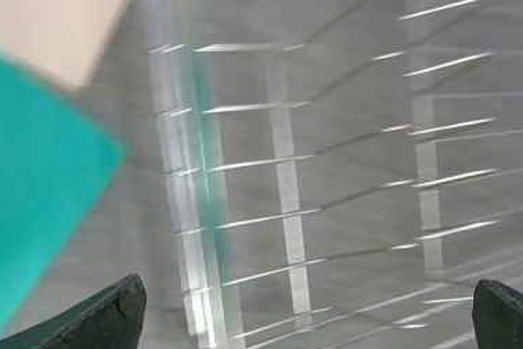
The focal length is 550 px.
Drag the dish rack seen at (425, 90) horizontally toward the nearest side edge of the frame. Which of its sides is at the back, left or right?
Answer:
left
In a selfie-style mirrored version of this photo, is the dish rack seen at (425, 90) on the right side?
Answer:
no
